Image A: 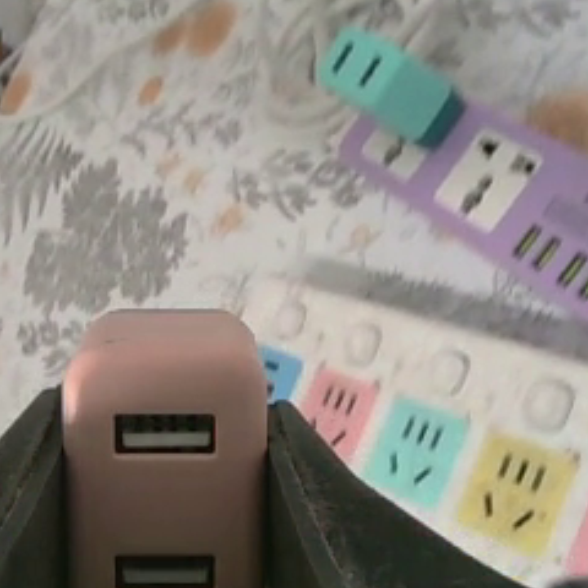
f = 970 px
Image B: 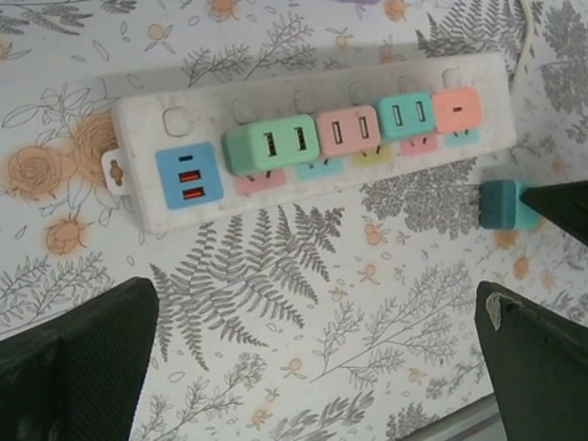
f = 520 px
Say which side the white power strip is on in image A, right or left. Right
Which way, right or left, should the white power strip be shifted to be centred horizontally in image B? Right
